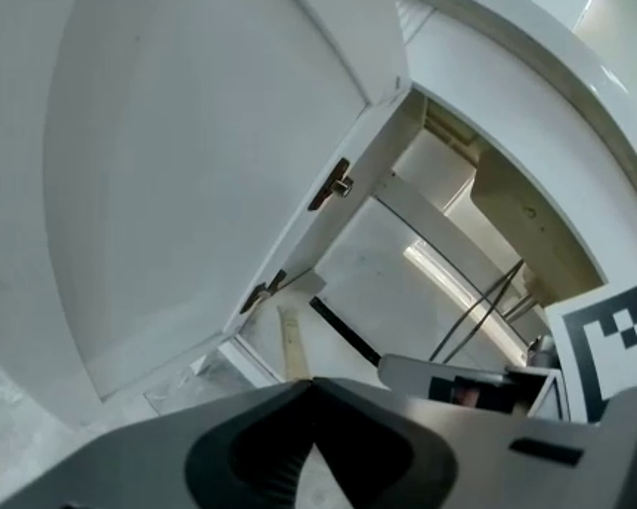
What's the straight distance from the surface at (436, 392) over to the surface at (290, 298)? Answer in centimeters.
45.6 centimeters
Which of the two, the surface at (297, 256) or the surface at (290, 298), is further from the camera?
The surface at (290, 298)
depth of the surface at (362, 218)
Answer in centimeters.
69.6 centimeters
